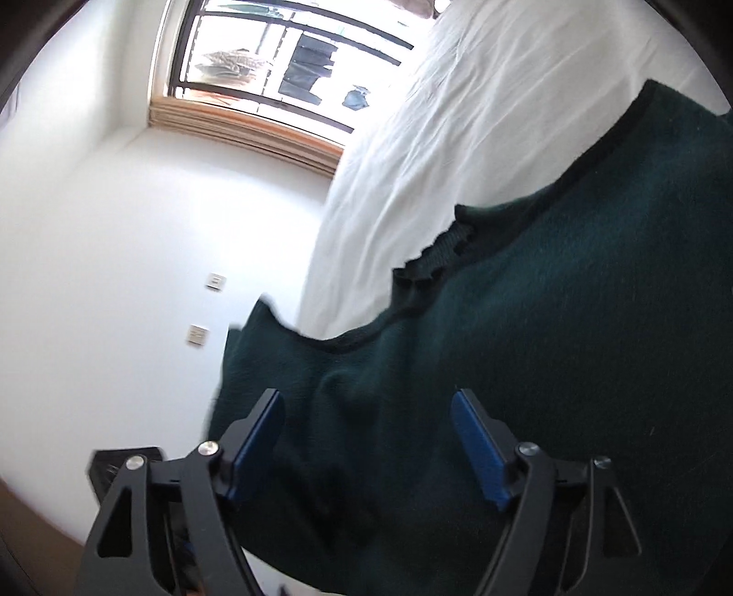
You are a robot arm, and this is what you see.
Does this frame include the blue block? no
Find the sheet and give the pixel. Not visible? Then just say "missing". (458,128)
